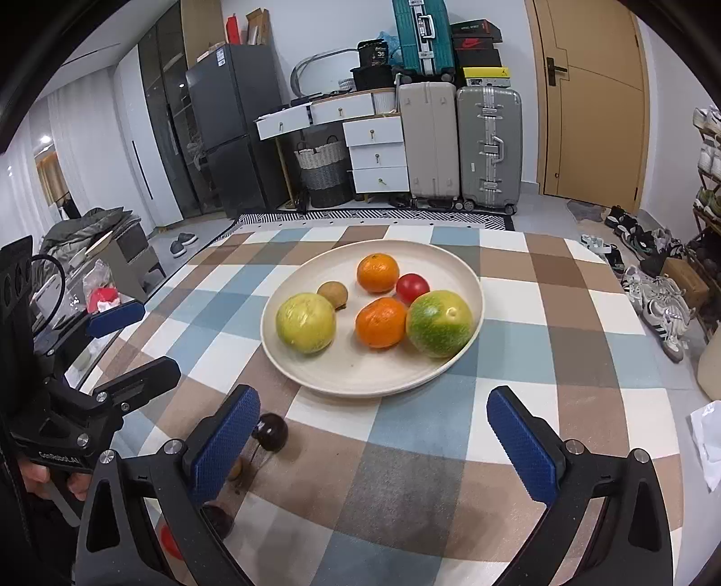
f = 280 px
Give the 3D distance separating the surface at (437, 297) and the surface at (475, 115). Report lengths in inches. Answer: Around 55.7 in, point to point.
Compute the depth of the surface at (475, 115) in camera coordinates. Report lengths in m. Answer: 1.074 m from the camera.
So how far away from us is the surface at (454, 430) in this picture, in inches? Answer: The depth is 6.5 in.
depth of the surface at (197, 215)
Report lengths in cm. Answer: 226.0 cm.
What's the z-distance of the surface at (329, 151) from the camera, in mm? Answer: I'd say 1520 mm.
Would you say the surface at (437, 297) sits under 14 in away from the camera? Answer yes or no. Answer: yes
